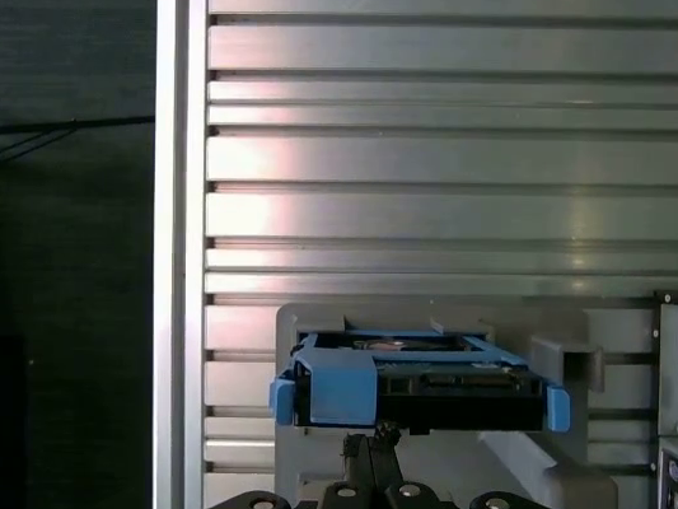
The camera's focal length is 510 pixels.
The point at (130, 265) or the point at (415, 177), which one's closer? Tell me briefly. Answer: The point at (415, 177) is nearer.
The point at (74, 188) or the point at (174, 251), which one's closer? Tell me briefly. Answer: The point at (174, 251) is nearer.
The point at (606, 272) or the point at (360, 341), which one's closer? Tell me briefly. Answer: The point at (360, 341) is nearer.
Quick one: depth of the point at (458, 43)? Use cm. A rough figure will do. Tell me briefly. Answer: The depth is 36 centimeters.
